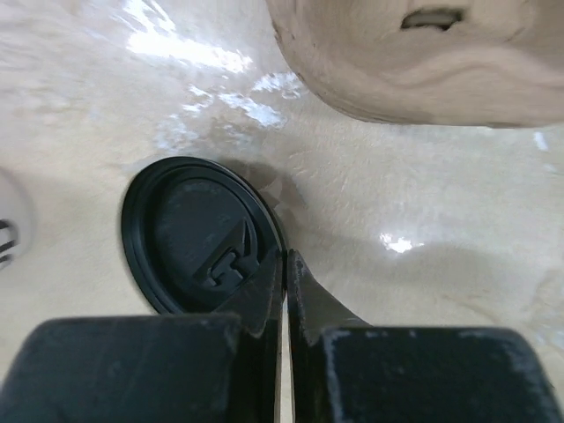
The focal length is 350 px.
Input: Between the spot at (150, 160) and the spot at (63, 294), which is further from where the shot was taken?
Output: The spot at (63, 294)
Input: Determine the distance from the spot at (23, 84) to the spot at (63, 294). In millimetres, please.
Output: 124 mm
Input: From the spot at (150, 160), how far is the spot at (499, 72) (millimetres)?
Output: 160 mm
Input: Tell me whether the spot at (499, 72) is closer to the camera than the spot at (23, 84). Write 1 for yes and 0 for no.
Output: 1
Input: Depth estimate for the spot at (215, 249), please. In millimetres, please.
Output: 172 mm
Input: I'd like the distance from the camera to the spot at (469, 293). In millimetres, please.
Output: 184 mm
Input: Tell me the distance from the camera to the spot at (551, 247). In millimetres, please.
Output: 171 mm
